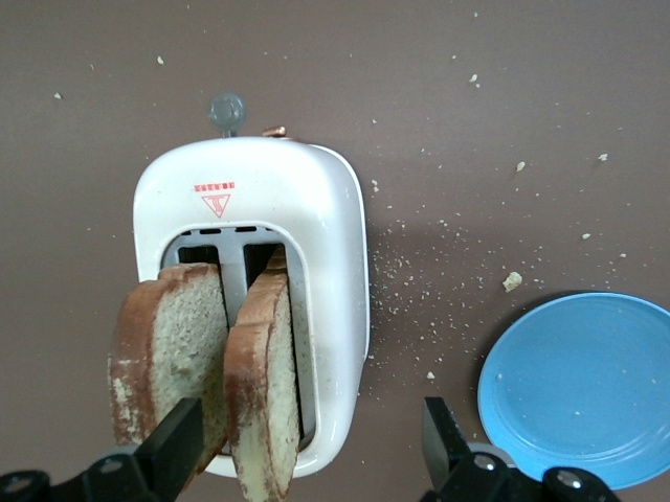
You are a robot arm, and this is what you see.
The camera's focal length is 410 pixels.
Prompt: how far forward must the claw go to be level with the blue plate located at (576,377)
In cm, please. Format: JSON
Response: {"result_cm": 21.2}

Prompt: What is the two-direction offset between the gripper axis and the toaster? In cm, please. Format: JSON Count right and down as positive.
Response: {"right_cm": -5.3, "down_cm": -8.8}

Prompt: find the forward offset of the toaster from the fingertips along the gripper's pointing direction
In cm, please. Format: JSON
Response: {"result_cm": 7.4}

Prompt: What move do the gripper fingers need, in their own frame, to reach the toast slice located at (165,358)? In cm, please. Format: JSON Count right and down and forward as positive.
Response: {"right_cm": -6.9, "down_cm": -1.3, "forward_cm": 2.2}

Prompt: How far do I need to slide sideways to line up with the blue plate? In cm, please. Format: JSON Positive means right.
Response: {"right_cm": 23.6}

